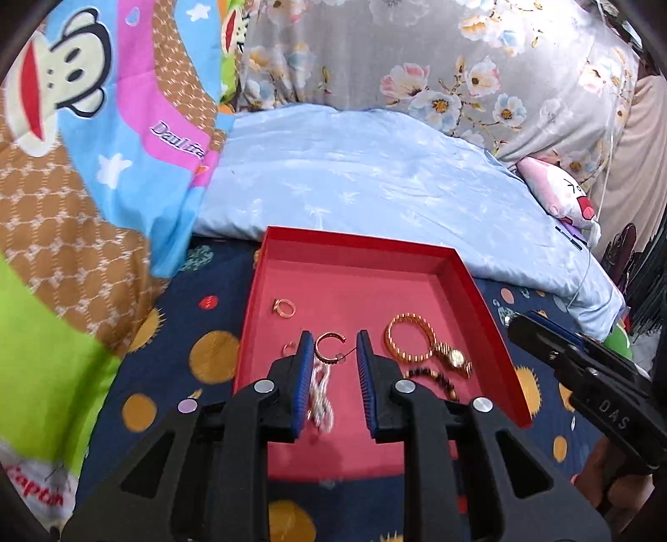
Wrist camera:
Can you tell how far the point at (420, 248) is from the camera, in metres? About 0.308 m.
The point at (407, 255) closer than the point at (208, 67)? yes
I need to know: is the point at (334, 492) over 0.3 m from the camera? no
Find out if the point at (211, 128) is farther than 0.9 m from the camera no
How far is the point at (229, 139) from me, looking through this camera, in metres? Somewhere near 0.499 m.
Give me the range from the camera to the point at (234, 401). Give it in metres. It's about 0.070 m away.
Measure the point at (234, 401) to the point at (211, 128), straight line. Give it in metres. Around 0.496 m, point to point.
